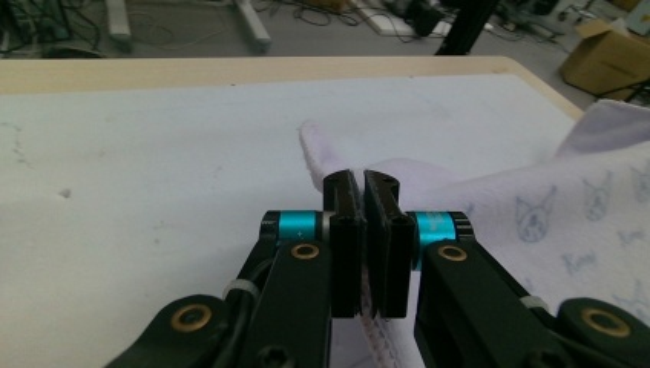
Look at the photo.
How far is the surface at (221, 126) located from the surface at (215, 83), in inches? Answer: It comes to 3 in.
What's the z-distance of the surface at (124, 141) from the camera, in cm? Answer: The depth is 22 cm.
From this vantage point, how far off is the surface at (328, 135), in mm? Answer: It's 271 mm away.
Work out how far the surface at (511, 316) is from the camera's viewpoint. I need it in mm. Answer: Around 54 mm.
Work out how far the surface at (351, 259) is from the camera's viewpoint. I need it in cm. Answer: Approximately 8 cm.
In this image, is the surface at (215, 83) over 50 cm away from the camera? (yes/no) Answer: No
